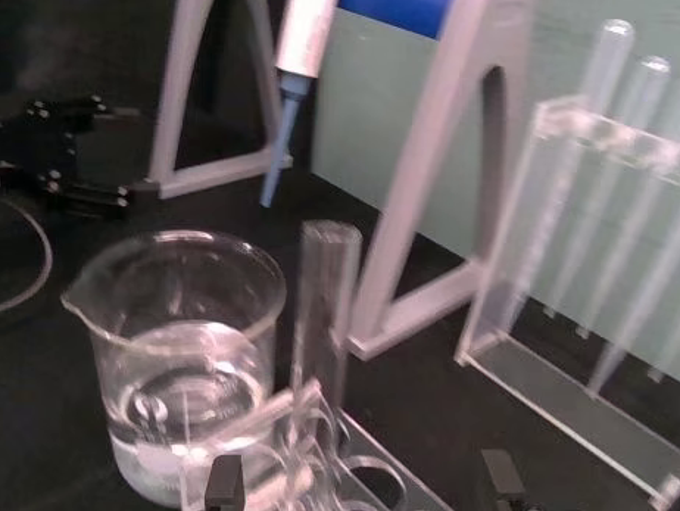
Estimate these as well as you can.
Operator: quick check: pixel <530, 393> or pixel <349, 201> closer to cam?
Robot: The closer one is pixel <530, 393>.
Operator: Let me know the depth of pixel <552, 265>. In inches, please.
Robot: It's about 32 in away.
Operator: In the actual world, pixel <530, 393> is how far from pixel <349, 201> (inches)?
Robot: It comes to 12 in.
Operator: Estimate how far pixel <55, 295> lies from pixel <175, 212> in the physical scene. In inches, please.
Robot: roughly 6 in
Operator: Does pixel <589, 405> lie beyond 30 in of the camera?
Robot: Nope
